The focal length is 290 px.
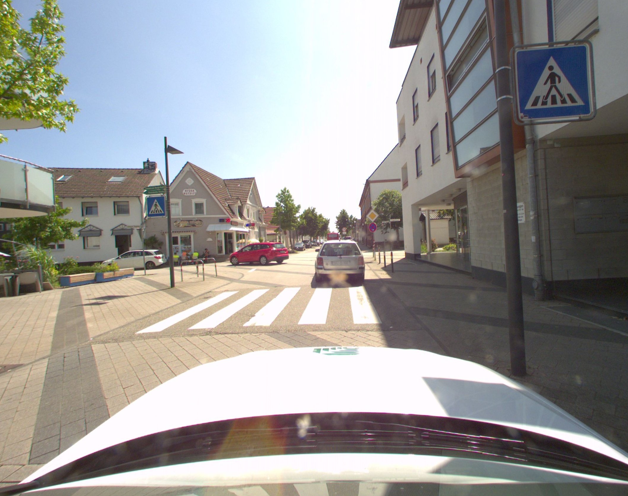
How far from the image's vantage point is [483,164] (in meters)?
7.17

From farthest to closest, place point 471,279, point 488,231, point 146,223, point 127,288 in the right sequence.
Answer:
point 146,223 > point 127,288 > point 471,279 > point 488,231

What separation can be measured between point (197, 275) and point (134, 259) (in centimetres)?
1150

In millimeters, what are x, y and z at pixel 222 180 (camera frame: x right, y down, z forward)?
(-10661, -7792, 34016)

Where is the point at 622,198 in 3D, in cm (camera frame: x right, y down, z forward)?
(609, -96, 525)

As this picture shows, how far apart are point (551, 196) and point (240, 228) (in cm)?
2749

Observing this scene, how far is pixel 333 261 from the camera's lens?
911 cm

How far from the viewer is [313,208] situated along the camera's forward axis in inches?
2529

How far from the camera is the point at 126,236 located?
28.3 meters

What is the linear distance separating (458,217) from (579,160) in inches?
340

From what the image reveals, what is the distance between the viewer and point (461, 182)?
32.7 ft

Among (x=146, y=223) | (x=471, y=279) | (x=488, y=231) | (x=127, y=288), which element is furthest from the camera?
(x=146, y=223)

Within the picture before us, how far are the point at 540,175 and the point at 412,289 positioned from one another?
12.9 ft

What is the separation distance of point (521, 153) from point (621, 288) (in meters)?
3.26

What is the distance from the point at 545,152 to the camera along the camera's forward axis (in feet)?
17.6

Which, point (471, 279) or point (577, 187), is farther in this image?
point (471, 279)

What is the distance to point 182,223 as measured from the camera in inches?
1073

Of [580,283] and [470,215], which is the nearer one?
[580,283]

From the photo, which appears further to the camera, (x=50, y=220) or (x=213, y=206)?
(x=213, y=206)

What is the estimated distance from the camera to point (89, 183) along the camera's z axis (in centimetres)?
2721

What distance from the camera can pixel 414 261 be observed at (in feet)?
50.6

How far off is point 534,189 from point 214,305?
24.8 feet

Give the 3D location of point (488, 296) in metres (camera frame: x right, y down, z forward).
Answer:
(3.83, 1.06, 6.12)
